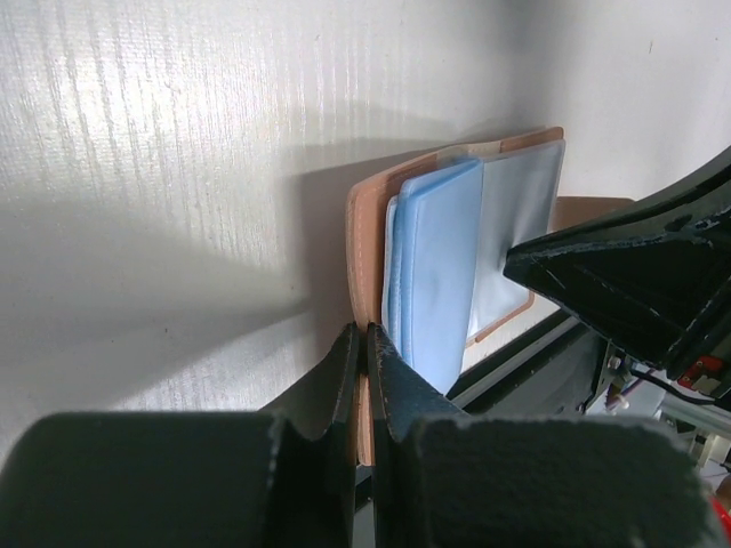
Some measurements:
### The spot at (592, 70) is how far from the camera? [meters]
The camera is 0.240 meters from the spot at (592, 70).

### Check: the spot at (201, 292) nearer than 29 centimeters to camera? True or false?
True

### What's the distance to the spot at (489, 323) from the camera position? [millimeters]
I'd say 228 millimeters.

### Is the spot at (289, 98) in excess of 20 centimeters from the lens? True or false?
False

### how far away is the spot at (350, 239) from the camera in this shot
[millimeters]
134 millimeters, roughly.

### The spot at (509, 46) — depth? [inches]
The camera is 7.2 inches from the spot at (509, 46).

